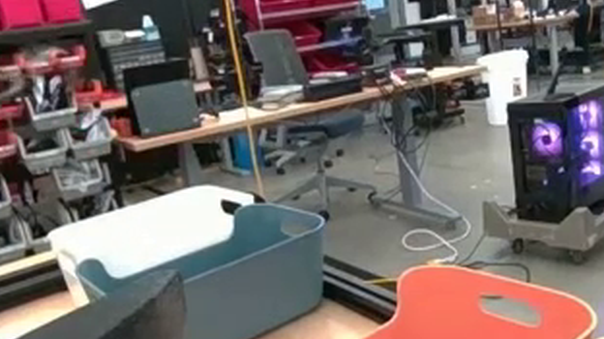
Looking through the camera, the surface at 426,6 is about 4.67 m away.
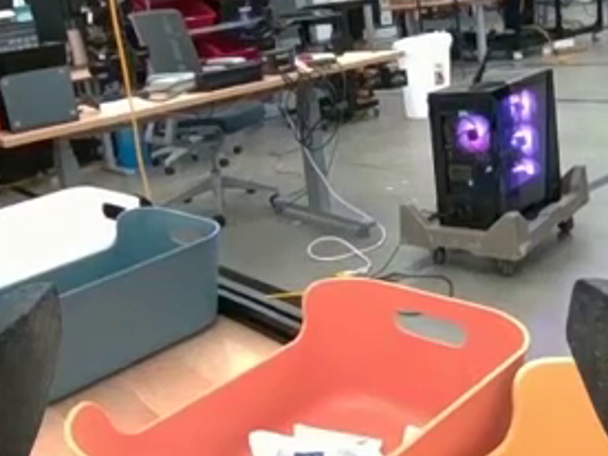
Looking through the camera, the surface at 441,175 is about 2.71 m away.
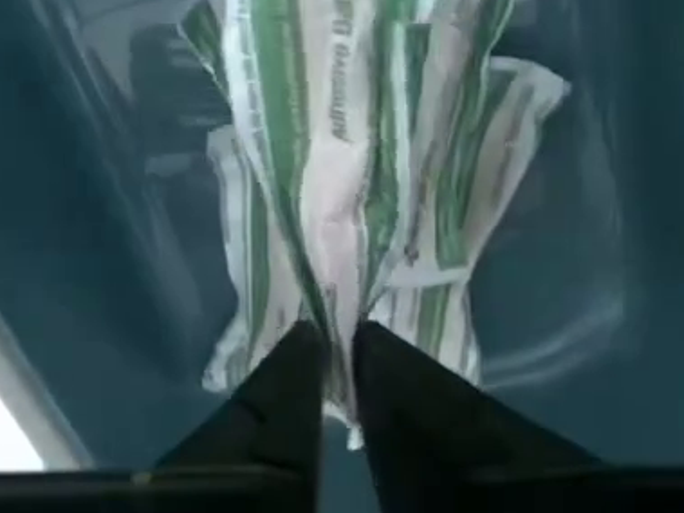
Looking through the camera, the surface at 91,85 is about 0.12 m away.
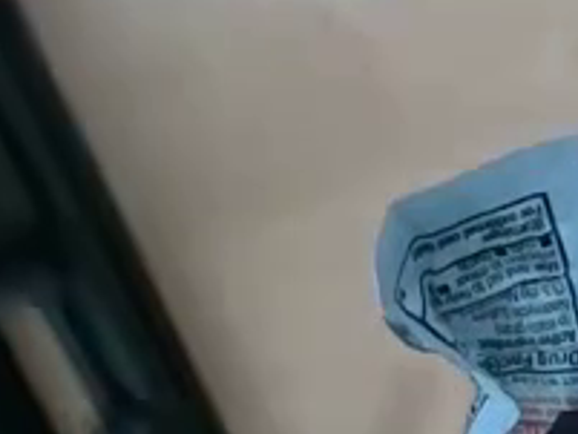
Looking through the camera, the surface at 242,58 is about 0.23 m away.
